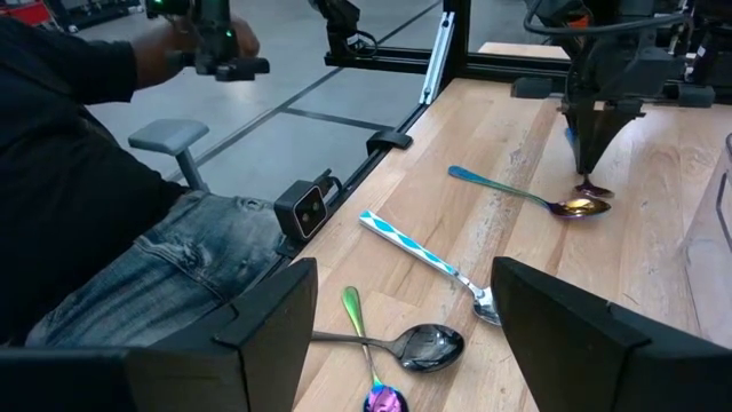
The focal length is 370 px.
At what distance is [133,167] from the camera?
2.202 ft

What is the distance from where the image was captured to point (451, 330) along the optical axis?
0.901 feet

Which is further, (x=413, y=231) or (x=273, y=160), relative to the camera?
(x=273, y=160)

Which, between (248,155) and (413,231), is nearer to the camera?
(413,231)

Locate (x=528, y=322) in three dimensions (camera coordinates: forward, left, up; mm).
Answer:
(86, -38, -27)

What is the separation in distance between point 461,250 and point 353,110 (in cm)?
214.1

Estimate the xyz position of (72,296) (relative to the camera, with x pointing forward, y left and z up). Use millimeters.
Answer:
(568, 457, -138)

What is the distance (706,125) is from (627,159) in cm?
13.4

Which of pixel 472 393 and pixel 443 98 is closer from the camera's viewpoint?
pixel 472 393

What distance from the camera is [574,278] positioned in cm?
31.9

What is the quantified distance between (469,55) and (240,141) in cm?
185.6

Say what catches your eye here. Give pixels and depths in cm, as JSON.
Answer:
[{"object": "seated person", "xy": [103, 206], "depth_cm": 59.7}]

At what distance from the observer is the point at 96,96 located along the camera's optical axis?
2.099ft

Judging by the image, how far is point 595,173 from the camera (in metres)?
0.42

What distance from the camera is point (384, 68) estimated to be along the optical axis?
71.6cm

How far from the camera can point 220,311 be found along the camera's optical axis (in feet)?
0.23

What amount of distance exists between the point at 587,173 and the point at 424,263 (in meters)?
0.23

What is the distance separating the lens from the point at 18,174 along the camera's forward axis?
20.72 inches
